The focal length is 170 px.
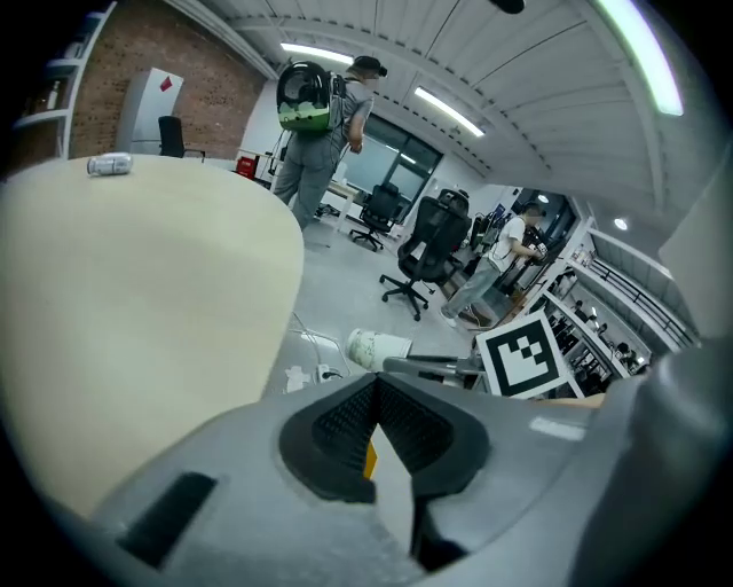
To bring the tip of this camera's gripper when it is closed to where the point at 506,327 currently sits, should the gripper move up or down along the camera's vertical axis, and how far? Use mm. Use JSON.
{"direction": "up", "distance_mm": 21}

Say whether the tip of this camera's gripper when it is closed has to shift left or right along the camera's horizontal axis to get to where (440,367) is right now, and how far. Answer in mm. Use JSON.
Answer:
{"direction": "right", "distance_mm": 63}

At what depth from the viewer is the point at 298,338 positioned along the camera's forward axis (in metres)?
0.915

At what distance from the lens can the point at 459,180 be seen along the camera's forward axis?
11.862 ft

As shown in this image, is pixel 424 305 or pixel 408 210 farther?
pixel 408 210

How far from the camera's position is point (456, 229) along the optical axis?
1.236m

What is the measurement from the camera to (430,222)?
1374 mm

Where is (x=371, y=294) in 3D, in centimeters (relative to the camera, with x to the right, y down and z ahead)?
(0.1, 4.2, 171.2)

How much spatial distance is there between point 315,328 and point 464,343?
1.616 m

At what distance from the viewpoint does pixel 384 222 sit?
3019mm

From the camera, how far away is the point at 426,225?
1.404m

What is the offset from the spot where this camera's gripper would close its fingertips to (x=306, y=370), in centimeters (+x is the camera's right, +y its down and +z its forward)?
(-33.5, 35.4, 68.3)

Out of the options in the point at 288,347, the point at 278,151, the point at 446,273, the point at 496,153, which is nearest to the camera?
the point at 288,347

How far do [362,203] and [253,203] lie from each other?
14.472ft

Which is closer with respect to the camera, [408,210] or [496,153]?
[496,153]

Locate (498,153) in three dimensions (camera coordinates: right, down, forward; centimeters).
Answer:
(246.8, -266.1, 237.3)

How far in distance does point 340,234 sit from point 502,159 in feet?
11.805

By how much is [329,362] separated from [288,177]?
1383mm

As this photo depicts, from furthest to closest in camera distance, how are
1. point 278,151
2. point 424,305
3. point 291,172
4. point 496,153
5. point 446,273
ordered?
point 278,151
point 496,153
point 424,305
point 446,273
point 291,172

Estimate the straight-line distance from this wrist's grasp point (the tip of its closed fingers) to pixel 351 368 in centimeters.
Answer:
91.7

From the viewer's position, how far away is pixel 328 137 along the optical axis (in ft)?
3.119

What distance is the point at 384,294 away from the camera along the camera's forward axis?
168.2 centimetres

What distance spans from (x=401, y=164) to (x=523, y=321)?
476.1cm

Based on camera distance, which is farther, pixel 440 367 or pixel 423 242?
pixel 423 242

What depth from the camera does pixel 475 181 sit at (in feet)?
11.795

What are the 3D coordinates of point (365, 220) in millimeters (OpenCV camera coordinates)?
(-90, -1104, 2647)

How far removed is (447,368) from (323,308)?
114.5cm
